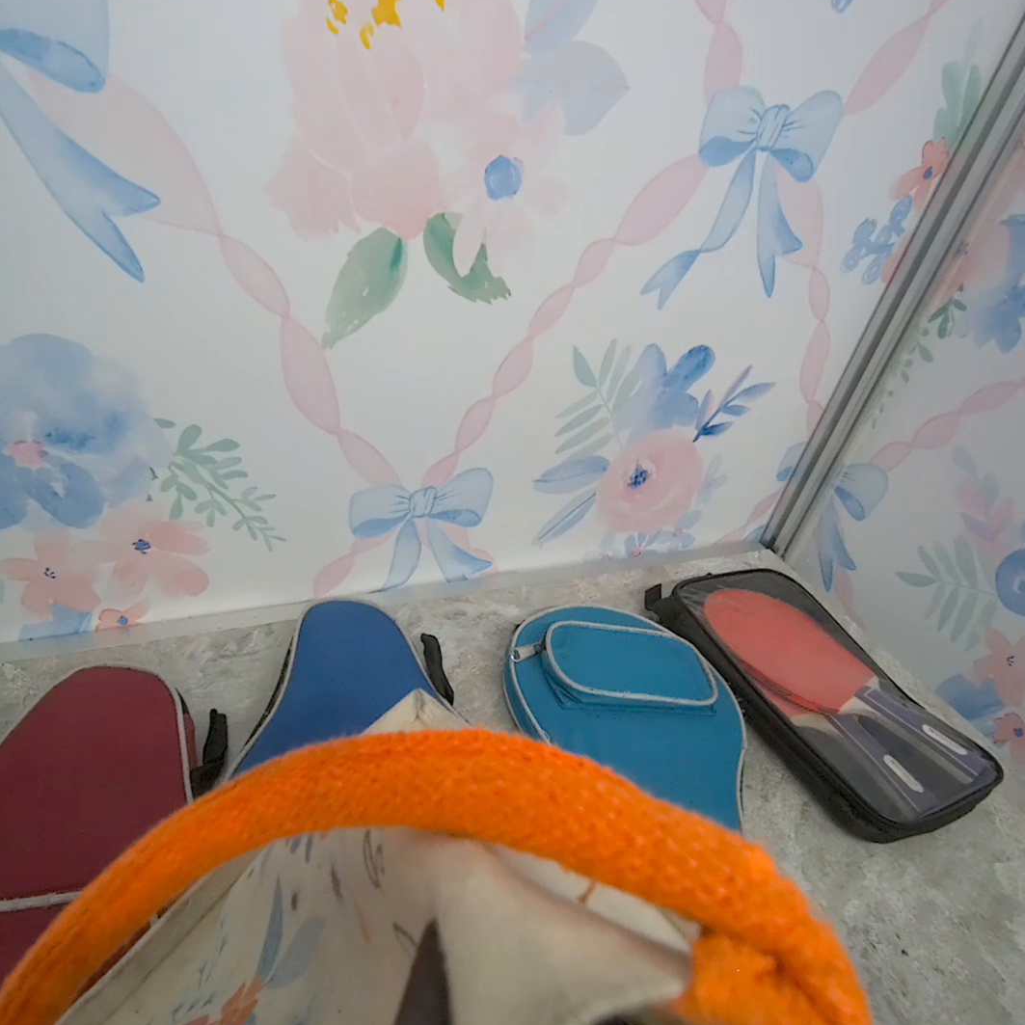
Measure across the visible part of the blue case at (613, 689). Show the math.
True span ~ 19.4 cm
Edges: (512, 640), (741, 751)
Span in pixels = sqrt((741 - 512)**2 + (751 - 640)**2) = 254 px
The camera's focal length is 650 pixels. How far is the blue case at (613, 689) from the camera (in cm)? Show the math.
Depth = focal length * true span / span in pixels = 650 * 19.4 / 254 = 49.6 cm
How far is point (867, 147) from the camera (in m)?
0.574
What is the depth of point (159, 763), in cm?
40.0
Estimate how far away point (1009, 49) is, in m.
0.570
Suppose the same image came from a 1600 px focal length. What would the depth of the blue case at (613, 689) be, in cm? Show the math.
Depth = focal length * true span / span in pixels = 1600 * 19.4 / 254 = 122.2 cm
